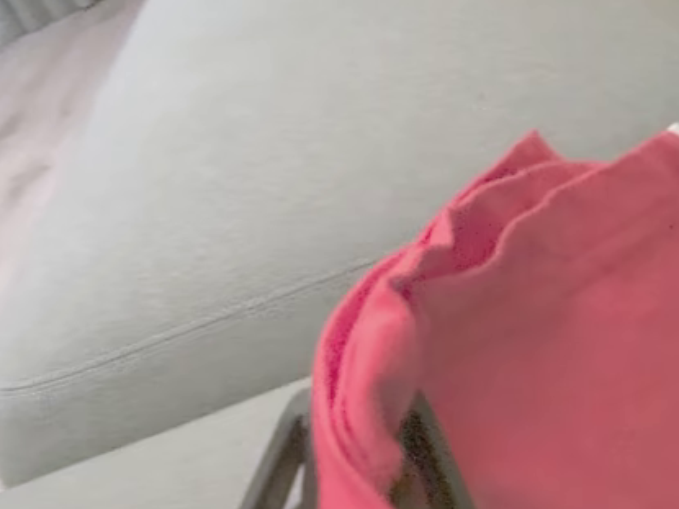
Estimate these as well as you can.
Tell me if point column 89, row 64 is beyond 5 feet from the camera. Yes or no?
Yes
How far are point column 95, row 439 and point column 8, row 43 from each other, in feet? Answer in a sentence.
The distance is about 11.1 feet.
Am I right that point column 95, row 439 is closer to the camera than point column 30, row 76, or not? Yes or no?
Yes
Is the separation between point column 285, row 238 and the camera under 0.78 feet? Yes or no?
No
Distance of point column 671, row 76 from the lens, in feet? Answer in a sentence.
It's 1.6 feet away.
